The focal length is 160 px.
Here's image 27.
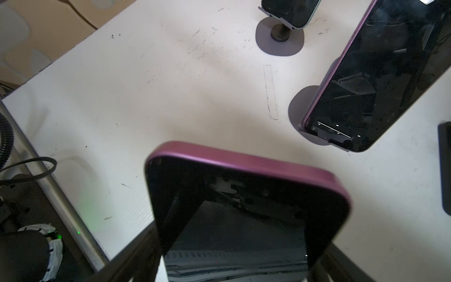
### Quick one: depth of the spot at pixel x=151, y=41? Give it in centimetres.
27.7

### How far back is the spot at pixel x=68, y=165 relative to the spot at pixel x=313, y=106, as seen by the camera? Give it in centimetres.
4.9

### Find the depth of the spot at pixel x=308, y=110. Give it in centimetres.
17.3

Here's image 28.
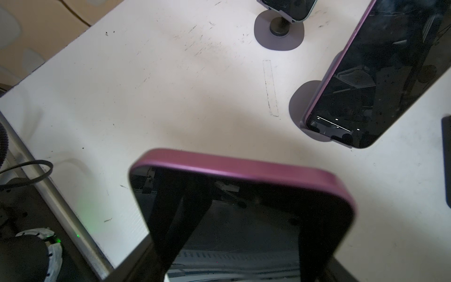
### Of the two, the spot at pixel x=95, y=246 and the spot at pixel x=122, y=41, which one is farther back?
spot at pixel x=122, y=41

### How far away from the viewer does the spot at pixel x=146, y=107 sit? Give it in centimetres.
23.3

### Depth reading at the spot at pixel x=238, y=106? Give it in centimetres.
22.9

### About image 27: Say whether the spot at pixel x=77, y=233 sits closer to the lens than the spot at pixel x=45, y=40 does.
yes

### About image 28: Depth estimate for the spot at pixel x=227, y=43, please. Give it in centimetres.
26.0

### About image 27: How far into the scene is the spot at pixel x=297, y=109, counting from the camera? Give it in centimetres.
23.0

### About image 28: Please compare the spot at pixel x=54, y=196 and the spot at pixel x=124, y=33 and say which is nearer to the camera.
spot at pixel x=54, y=196

